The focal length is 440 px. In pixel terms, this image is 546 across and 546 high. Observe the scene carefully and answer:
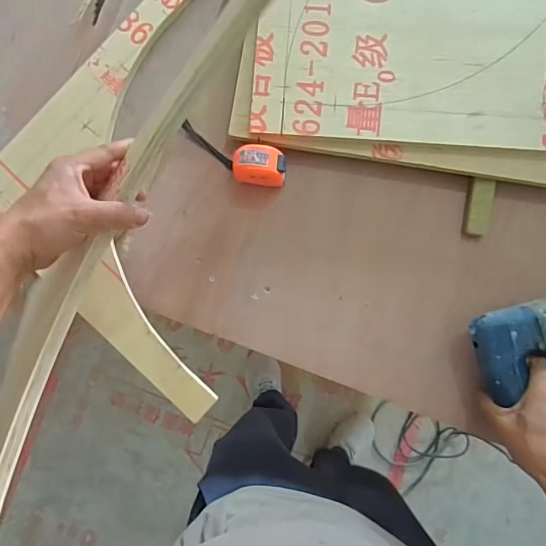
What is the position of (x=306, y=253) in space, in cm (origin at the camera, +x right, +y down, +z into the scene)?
(4.3, -2.6, 58.9)

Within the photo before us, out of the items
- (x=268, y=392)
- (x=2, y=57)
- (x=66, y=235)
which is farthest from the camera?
(x=268, y=392)

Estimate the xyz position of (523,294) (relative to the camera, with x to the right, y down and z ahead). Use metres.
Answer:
(0.329, 0.028, 0.596)

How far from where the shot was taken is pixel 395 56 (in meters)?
0.561

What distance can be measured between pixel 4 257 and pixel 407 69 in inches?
19.93

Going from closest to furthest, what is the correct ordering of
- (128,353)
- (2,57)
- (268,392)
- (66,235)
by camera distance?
(66,235)
(128,353)
(2,57)
(268,392)

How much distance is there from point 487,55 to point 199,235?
43.4cm

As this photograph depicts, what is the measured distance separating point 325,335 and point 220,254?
17.7 centimetres

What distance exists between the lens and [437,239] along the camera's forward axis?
1.955ft

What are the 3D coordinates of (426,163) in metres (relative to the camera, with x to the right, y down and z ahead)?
(0.197, -0.142, 0.578)

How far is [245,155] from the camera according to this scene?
53.9cm

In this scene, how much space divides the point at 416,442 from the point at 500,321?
92.4cm

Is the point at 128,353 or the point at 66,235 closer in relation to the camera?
the point at 66,235

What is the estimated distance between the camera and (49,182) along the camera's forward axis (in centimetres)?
36.8

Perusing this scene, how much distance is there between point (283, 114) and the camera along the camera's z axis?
1.830ft

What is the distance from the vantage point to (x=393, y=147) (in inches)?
22.54

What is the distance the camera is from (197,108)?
1.939ft

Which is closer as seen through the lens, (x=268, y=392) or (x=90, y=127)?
(x=90, y=127)

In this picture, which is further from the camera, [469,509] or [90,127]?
[469,509]

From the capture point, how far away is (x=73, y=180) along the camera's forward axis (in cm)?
37.5

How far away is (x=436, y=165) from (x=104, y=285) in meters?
0.452

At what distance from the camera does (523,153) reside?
566 mm

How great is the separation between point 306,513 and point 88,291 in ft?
1.234
